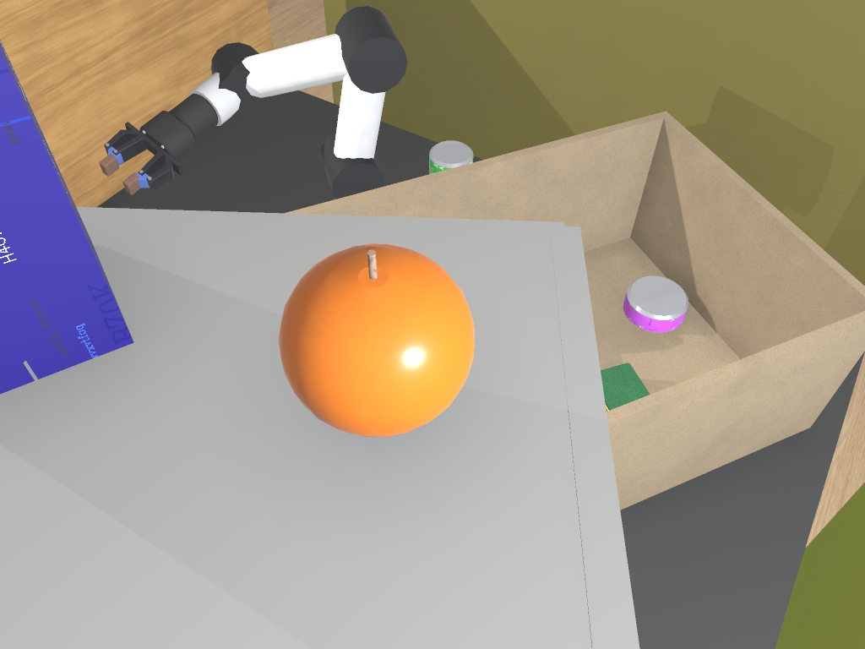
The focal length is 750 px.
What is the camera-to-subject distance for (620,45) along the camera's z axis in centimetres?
124.0

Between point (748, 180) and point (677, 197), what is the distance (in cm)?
32.4

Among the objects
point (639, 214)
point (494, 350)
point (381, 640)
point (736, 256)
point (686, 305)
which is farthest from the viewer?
point (639, 214)

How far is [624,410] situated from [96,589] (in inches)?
21.43

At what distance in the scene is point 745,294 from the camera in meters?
0.96

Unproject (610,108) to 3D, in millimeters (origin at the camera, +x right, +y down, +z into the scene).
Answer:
(317, -384, 1327)

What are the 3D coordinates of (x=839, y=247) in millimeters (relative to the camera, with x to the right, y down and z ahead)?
(690, -131, 1264)

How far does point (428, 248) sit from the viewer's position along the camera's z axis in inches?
12.78

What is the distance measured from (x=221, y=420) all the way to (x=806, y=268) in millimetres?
780

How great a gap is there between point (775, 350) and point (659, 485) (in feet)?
0.71

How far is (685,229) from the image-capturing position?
103.5cm

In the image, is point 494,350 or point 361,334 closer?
point 361,334

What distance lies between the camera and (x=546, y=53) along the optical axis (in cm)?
132.3

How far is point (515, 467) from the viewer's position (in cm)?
25.4

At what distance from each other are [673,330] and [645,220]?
181mm

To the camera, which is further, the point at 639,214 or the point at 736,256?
the point at 639,214

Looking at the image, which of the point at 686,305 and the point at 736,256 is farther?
the point at 686,305

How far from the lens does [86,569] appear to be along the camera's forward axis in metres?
0.23

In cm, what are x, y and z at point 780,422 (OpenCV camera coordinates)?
(41.0, 11.5, 87.9)

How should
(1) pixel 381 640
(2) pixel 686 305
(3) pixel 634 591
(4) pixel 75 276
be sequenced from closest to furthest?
(1) pixel 381 640
(4) pixel 75 276
(3) pixel 634 591
(2) pixel 686 305

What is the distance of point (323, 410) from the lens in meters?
0.23

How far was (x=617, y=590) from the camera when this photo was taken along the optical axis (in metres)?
0.23
